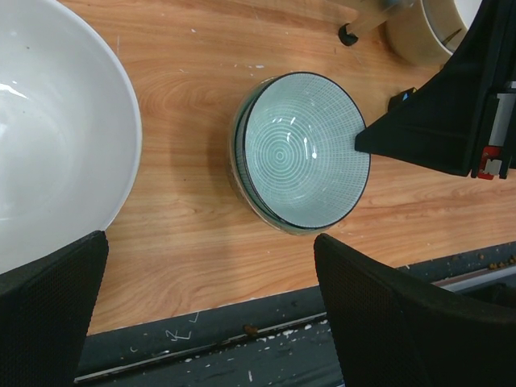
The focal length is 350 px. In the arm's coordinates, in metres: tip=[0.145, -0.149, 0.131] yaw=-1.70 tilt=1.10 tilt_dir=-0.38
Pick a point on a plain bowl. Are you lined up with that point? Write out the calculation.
Plain bowl: at (3, 129)
Spot straight below the gripper: (135, 244)
Error right in the picture ≈ -0.094 m
Error up in the picture ≈ 0.070 m
Picture right, in the arm's axes = (cos(yaw), sin(yaw)) = (cos(-1.70), sin(-1.70)) = (-0.129, -0.992)
Picture up, in the arm's axes = (-sin(yaw), cos(yaw)) = (0.992, -0.129)
Move = error right × picture right + error up × picture up = -0.094 × (-0.129, -0.992) + 0.070 × (0.992, -0.129) = (0.082, 0.084) m
Target = tip + move = (0.145, -0.149) + (0.082, 0.084) = (0.227, -0.065) m
Length of the move = √(0.082² + 0.084²) = 0.117 m
Lined up (within 0.02 m)? 0.117 ≥ 0.02, so no
